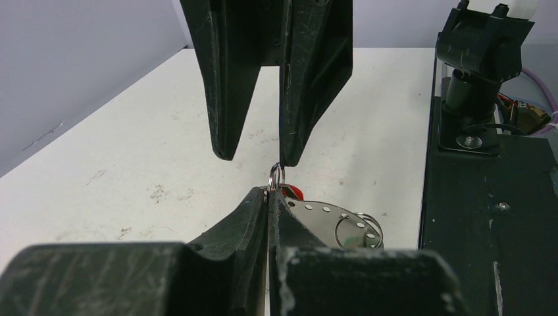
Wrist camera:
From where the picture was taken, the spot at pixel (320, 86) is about 0.157 m away.
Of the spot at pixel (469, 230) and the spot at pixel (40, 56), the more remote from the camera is the spot at pixel (40, 56).
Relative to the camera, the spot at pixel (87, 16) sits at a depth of 0.648 m.
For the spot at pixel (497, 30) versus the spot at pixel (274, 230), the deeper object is the spot at pixel (497, 30).
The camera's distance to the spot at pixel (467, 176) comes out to 0.349 m.
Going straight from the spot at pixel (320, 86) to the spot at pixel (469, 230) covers 0.256 m.
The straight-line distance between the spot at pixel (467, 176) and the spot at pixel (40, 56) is 0.799 m.
